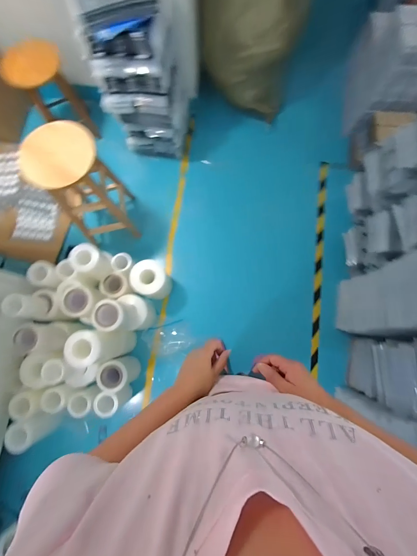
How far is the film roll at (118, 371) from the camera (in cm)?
125.3
